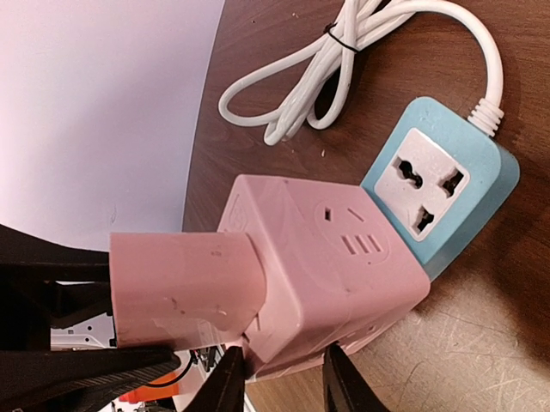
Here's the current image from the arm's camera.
### If a loop walks image rows from top to bottom, which of the pink cube socket or the blue strip does it hit first?
A: the pink cube socket B: the blue strip
B

### In the camera image, which way should you move to go from the pink cube socket toward the plug, left or right?
A: right B: left
B

### To centre the blue strip, which direction would be productive to pan, left or right?
A: right B: left
A

### Is it true that the blue strip is anywhere but the right half of the image?
A: yes B: no
B

### Is this statement true or false: the plug is not to the left of the pink cube socket?
A: true B: false
B

### After applying np.flipud to the image, which would appear lower, the blue strip or the plug?
A: the blue strip B: the plug
A

